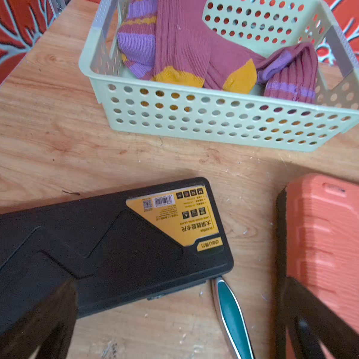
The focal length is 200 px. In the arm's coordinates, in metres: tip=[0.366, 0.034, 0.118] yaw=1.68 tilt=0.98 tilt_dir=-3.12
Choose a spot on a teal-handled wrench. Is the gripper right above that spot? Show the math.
Teal-handled wrench: pixel (231, 317)
Going straight down, the gripper lands at: (167, 289)
Offset right in the picture ≈ 0.055 m
Offset up in the picture ≈ -0.019 m
Picture right, in the arm's axes = (cos(yaw), sin(yaw)) = (cos(1.68), sin(1.68)) = (-0.109, 0.994)
Picture up, in the arm's axes = (-sin(yaw), cos(yaw)) = (-0.994, -0.109)
Move = offset right × picture right + offset up × picture up = 0.055 × (-0.109, 0.994) + (-0.019) × (-0.994, -0.109) = (0.013, 0.057) m
New position = tip + move = (0.366, 0.034) + (0.013, 0.057) = (0.379, 0.091) m
Length of the move = √(0.013² + 0.057²) = 0.058 m
Lined up (within 0.02 m)? 0.058 ≥ 0.02, so no
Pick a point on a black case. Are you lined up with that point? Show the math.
Black case: pixel (43, 254)
Going straight down, the gripper lands at: (167, 289)
Offset right in the picture ≈ -0.101 m
Offset up in the picture ≈ 0.024 m
Picture right, in the arm's axes = (cos(yaw), sin(yaw)) = (cos(1.68), sin(1.68)) = (-0.109, 0.994)
Picture up, in the arm's axes = (-sin(yaw), cos(yaw)) = (-0.994, -0.109)
Move = offset right × picture right + offset up × picture up = -0.101 × (-0.109, 0.994) + 0.024 × (-0.994, -0.109) = (-0.013, -0.103) m
New position = tip + move = (0.366, 0.034) + (-0.013, -0.103) = (0.353, -0.069) m
Length of the move = √((-0.013)² + (-0.103)²) = 0.104 m
Lined up (within 0.02 m)? 0.104 ≥ 0.02, so no
